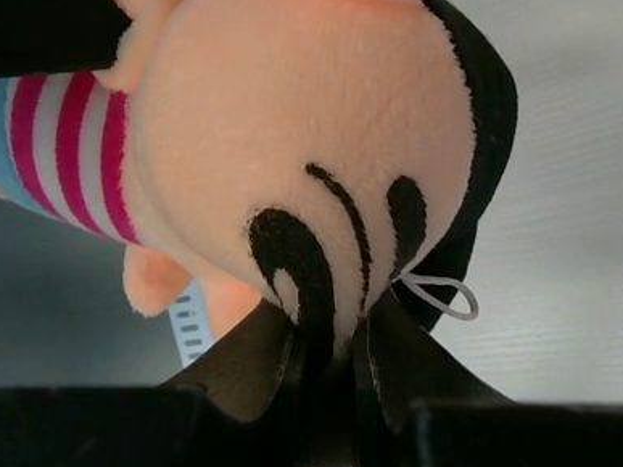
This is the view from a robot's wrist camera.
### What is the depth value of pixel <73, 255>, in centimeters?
Approximately 54.5 cm

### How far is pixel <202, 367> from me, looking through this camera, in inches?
Approximately 3.3 in

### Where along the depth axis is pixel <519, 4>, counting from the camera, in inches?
Approximately 12.6 in

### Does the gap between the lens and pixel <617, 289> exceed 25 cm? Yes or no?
Yes

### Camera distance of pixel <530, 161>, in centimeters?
Approximately 33.4 cm

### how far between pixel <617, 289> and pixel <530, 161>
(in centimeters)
Approximately 8.0 cm

